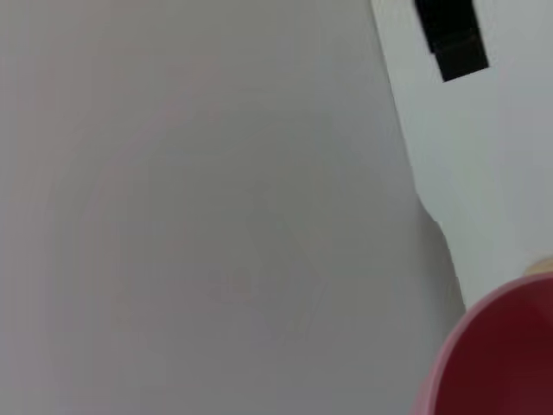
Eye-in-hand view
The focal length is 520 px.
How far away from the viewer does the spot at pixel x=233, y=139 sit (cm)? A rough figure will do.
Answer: 48 cm
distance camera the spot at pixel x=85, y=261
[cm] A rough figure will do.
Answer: 41 cm
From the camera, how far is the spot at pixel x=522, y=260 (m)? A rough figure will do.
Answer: 0.39 m
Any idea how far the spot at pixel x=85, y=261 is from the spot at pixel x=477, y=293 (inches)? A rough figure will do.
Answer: 13 in
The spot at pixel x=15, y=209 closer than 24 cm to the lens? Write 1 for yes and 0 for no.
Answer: 0
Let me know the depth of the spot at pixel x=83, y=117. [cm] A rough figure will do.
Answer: 46 cm
